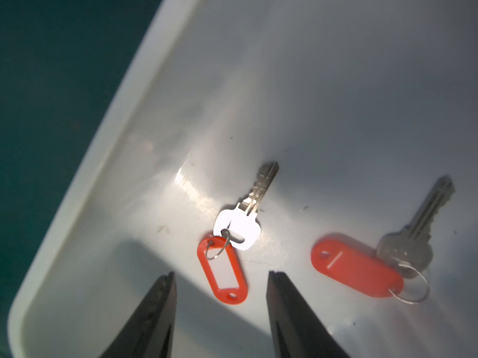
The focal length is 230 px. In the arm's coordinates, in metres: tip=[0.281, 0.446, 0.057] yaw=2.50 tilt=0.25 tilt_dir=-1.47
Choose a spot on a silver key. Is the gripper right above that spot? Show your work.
Silver key: at (236, 219)
Spot straight below the gripper: (236, 241)
Error right in the picture: about -0.001 m
Error up in the picture: about 0.013 m
Picture right, in the arm's axes = (cos(yaw), sin(yaw)) = (cos(2.50), sin(2.50)) = (-0.801, 0.598)
Picture up, in the arm's axes = (-sin(yaw), cos(yaw)) = (-0.598, -0.801)
Move = error right * picture right + error up * picture up = -0.001 * (-0.801, 0.598) + 0.013 * (-0.598, -0.801) = (-0.007, -0.011) m
Target = tip + move = (0.281, 0.446) + (-0.007, -0.011) = (0.274, 0.435) m
Length of the move = sqrt((-0.007)^2 + (-0.011)^2) = 0.013 m
Lined up (within 0.02 m)? 0.013 < 0.02, so yes
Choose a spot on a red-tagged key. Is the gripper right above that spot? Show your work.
Red-tagged key: at (339, 261)
Spot straight below the gripper: (236, 241)
Error right in the picture: about 0.056 m
Error up in the picture: about -0.006 m
Picture right, in the arm's axes = (cos(yaw), sin(yaw)) = (cos(2.50), sin(2.50)) = (-0.801, 0.598)
Picture up, in the arm's axes = (-sin(yaw), cos(yaw)) = (-0.598, -0.801)
Move = error right * picture right + error up * picture up = 0.056 * (-0.801, 0.598) + (-0.006) * (-0.598, -0.801) = (-0.041, 0.038) m
Target = tip + move = (0.281, 0.446) + (-0.041, 0.038) = (0.240, 0.484) m
Length of the move = sqrt((-0.041)^2 + 0.038^2) = 0.056 m
Lined up (within 0.02 m)? 0.056 >= 0.02, so no
